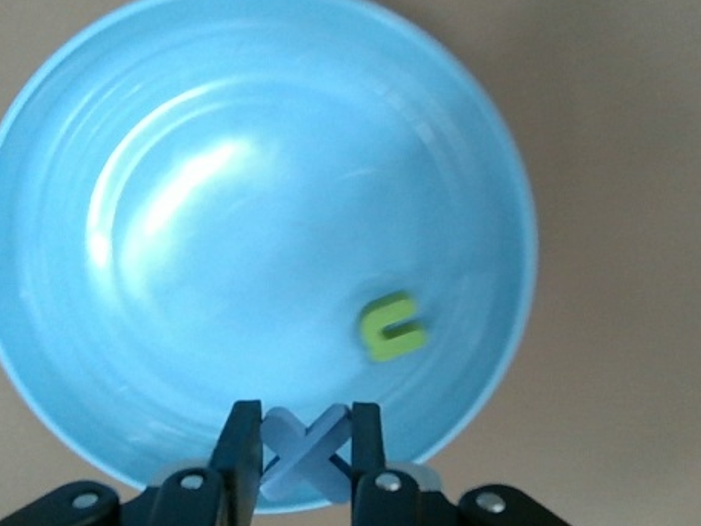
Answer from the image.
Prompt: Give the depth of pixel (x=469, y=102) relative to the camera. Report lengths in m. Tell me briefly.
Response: Close to 0.203 m.

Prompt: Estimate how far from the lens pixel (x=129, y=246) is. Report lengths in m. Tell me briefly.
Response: 0.229 m, roughly.

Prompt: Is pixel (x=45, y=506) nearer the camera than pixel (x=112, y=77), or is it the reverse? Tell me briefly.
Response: Pixel (x=45, y=506) is the nearer one.

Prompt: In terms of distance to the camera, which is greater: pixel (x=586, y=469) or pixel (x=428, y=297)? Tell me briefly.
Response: Pixel (x=586, y=469) lies farther out.

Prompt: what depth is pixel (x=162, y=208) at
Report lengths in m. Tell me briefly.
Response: Close to 0.226 m.

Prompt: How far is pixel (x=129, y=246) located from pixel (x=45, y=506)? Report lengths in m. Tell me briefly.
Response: Close to 0.133 m.

